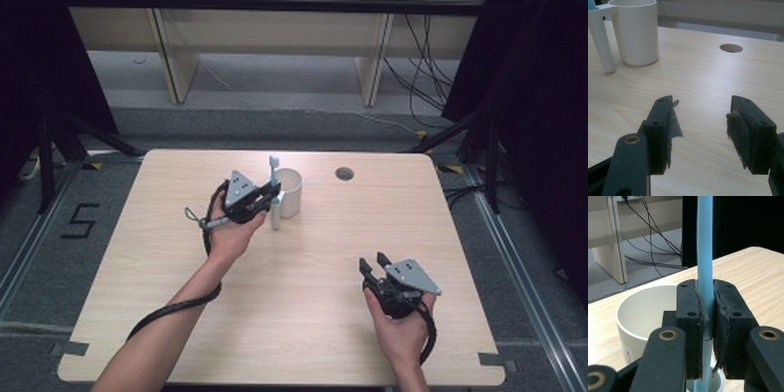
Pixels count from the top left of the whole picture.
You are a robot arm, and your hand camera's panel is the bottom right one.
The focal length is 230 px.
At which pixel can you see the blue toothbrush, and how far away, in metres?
(705,235), 0.091 metres

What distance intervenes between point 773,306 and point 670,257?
5.855ft

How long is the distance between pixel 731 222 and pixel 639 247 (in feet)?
3.642

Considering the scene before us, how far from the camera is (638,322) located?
203mm

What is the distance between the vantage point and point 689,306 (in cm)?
8.7

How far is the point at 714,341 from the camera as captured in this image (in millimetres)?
97

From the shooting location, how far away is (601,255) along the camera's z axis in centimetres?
188.5

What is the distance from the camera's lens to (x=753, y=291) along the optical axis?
0.381 meters

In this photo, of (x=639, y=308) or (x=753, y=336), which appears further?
(x=639, y=308)

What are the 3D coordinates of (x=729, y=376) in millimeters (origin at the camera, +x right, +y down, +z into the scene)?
(16, 31, 86)

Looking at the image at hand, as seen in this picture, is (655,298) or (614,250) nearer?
(655,298)

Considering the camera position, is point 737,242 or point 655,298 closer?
point 655,298

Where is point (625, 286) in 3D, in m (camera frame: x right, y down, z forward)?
(-0.448, -0.060, 1.694)

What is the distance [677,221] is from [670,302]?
162.8 cm

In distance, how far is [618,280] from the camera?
1743 mm

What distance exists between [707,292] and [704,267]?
1.1 centimetres

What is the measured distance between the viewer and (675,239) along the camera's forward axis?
195.3 cm

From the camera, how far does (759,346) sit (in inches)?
2.60
